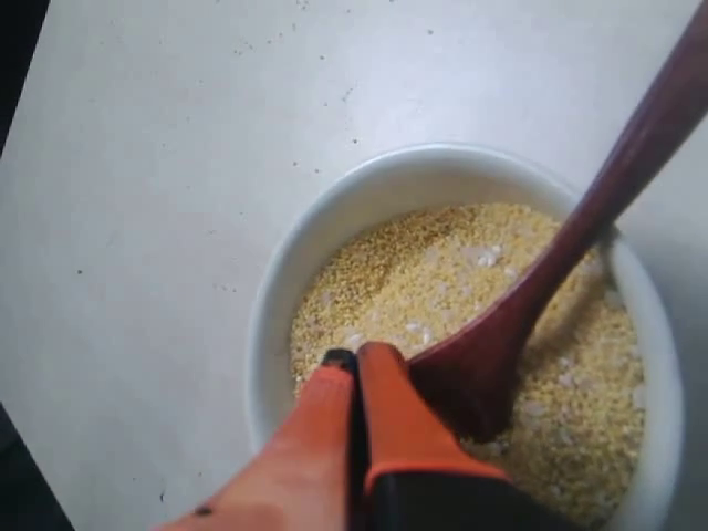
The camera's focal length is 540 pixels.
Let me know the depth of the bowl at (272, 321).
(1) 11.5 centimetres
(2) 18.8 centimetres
2
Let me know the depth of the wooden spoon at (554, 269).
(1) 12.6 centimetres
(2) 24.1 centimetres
1
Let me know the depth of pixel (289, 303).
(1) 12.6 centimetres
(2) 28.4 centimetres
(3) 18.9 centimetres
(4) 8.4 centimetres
3
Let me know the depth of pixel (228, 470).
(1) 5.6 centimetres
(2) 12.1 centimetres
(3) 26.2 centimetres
3
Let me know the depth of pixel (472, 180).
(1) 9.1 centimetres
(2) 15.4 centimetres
2
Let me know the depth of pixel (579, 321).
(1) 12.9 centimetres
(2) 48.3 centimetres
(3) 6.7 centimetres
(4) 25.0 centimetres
1
